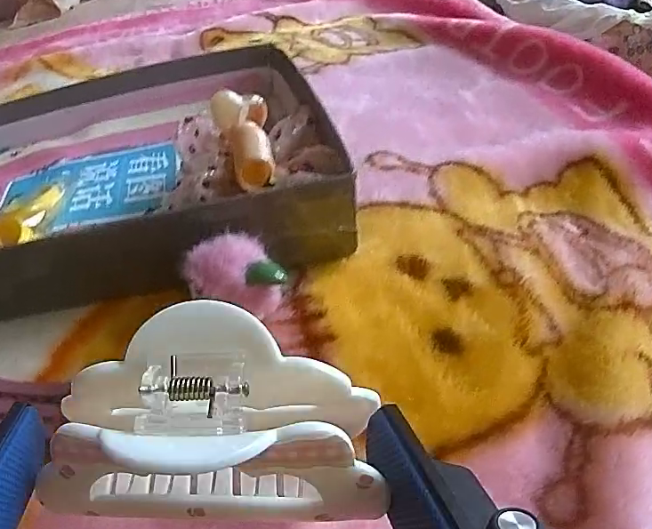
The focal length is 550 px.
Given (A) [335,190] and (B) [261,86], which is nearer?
(A) [335,190]

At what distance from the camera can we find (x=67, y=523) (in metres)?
0.15

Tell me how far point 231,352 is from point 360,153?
0.23 m

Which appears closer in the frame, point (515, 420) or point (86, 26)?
point (515, 420)

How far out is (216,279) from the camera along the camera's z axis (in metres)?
0.19

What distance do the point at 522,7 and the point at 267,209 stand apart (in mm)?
1268

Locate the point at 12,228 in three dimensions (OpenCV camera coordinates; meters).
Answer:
(-0.161, -0.020, 0.250)

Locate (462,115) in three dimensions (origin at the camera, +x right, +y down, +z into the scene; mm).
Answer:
(95, -99, 355)

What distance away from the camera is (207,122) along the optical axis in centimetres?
27.7

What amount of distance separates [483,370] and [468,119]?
209mm

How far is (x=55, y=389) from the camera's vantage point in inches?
7.05

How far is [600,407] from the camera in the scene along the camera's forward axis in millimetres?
171

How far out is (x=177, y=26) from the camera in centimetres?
62.5

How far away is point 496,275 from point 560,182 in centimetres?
9.5

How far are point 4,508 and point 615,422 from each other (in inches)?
7.08

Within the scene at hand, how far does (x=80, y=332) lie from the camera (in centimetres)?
21.0

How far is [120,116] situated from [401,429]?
1.183 ft

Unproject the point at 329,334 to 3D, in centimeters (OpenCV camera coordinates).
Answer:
(0.2, 2.6, 20.4)

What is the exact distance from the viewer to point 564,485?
153 mm

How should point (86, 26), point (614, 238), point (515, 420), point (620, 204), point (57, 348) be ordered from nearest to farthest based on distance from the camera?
point (515, 420), point (57, 348), point (614, 238), point (620, 204), point (86, 26)

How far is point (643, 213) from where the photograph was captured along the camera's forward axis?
25.9 centimetres

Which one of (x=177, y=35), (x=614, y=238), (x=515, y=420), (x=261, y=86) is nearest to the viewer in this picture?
(x=515, y=420)
